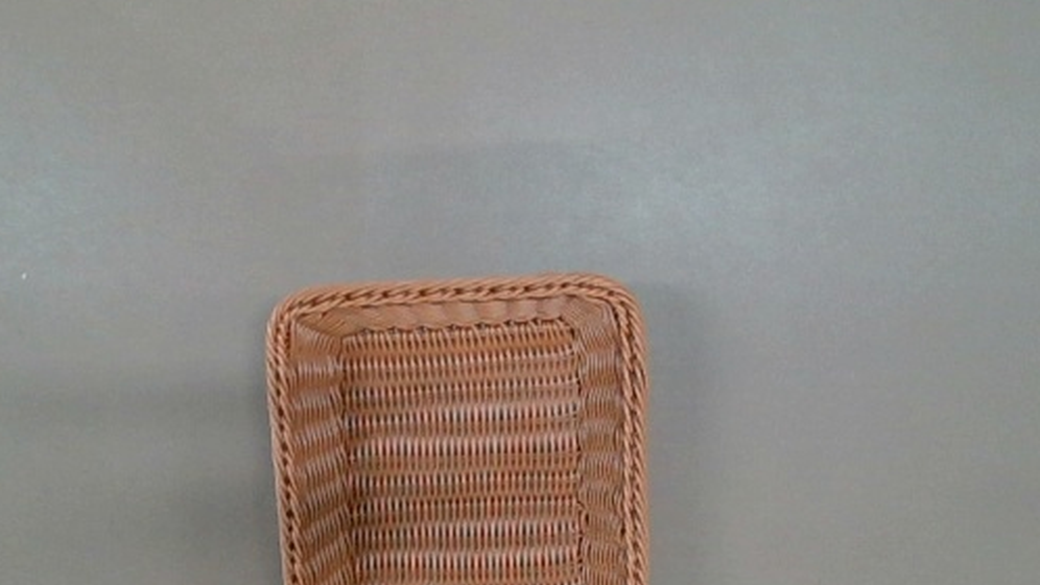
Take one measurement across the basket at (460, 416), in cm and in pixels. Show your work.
Real size ≈ 23.9 cm
Edges: (282, 536), (643, 519)
Apparent size = √((643 − 282)² + (536 − 519)²) = 361 px
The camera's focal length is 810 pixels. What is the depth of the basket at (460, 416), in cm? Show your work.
Depth = focal length × real size ÷ apparent size = 810 × 23.9 ÷ 361 = 53.6 cm
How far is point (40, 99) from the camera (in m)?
0.57
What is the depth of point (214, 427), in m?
0.59
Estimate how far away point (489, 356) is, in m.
0.57
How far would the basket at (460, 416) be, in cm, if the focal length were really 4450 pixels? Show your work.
Depth = focal length × real size ÷ apparent size = 4450 × 23.9 ÷ 361 = 294.6 cm
